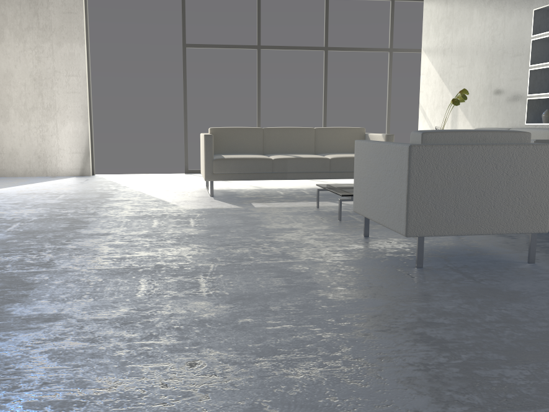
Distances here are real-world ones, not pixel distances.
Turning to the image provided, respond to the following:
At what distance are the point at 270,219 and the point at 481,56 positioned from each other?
3.15 meters

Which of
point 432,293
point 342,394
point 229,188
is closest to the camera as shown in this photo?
point 342,394

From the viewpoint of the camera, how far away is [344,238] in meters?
3.36

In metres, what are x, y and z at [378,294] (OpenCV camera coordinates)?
(0.42, 0.36, 2.26)

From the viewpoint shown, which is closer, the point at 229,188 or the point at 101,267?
the point at 101,267

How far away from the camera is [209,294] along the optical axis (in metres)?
2.24

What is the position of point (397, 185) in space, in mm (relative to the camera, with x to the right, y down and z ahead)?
(600, -98, 2712)

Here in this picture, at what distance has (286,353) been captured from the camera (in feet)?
5.47

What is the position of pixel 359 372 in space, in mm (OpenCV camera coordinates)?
(237, 465, 1544)

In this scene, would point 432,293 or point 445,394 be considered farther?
point 432,293

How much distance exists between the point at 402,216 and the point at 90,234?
193 cm

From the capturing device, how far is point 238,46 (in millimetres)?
7565

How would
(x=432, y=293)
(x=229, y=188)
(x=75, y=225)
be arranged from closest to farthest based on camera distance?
(x=432, y=293), (x=75, y=225), (x=229, y=188)

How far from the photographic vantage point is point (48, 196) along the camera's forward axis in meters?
5.23

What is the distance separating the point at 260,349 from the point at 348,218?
2471mm

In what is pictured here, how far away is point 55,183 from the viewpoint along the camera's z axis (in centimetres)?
639

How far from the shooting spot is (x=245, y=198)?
5164 millimetres

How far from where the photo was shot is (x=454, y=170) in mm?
2619

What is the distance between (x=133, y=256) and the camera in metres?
2.86

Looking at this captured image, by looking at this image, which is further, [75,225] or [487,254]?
[75,225]

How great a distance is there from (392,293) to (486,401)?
0.89m

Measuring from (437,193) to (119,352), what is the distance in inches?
64.9

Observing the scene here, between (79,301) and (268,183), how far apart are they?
4456mm
